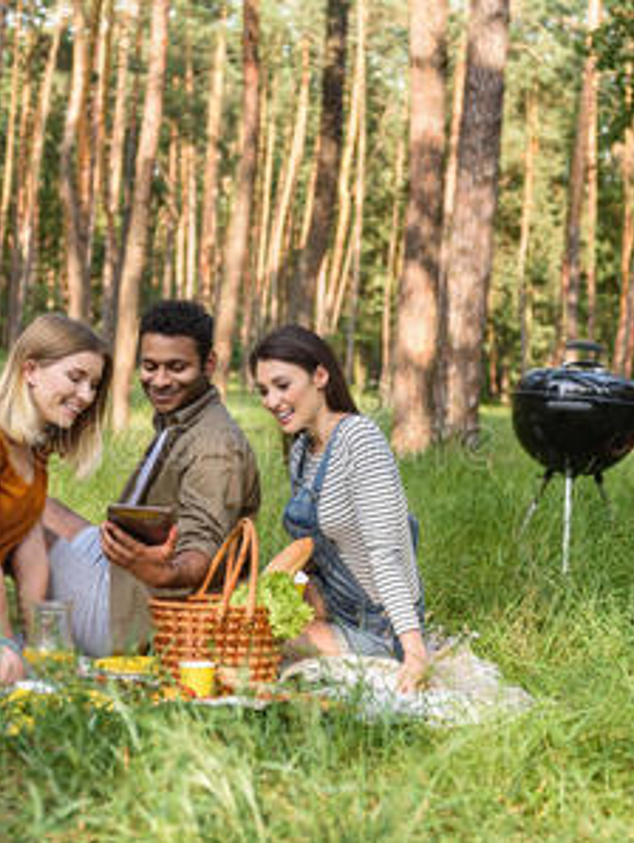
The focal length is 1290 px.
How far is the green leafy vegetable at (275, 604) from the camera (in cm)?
445.7
